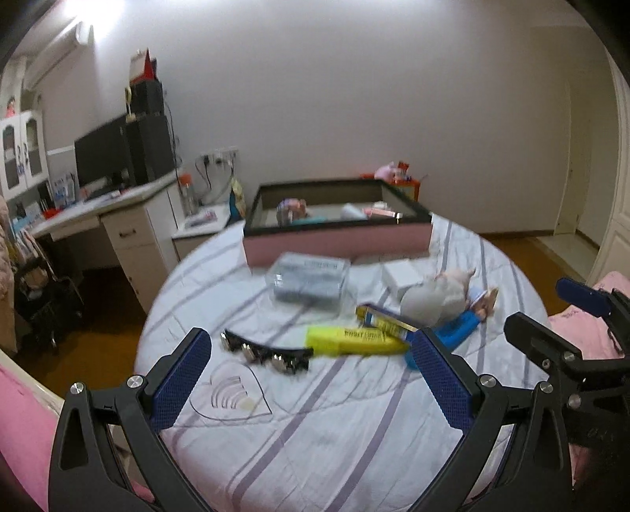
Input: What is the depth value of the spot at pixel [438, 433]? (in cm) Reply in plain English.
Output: About 12.4 cm.
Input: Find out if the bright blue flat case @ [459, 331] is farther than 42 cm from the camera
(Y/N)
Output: N
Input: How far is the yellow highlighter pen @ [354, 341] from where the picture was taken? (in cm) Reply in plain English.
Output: Estimated at 20.3 cm.
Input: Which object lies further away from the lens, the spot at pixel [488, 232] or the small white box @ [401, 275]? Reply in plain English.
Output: I'd go with the spot at pixel [488, 232].
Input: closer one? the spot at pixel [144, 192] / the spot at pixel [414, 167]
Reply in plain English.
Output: Should be the spot at pixel [144, 192].
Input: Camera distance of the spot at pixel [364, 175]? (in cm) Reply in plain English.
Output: It's 144.6 cm away.
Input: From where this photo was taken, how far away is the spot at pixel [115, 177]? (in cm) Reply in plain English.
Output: The spot at pixel [115, 177] sits about 113.5 cm away.
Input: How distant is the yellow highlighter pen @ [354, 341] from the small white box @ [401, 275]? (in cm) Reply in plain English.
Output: Close to 11.1 cm.
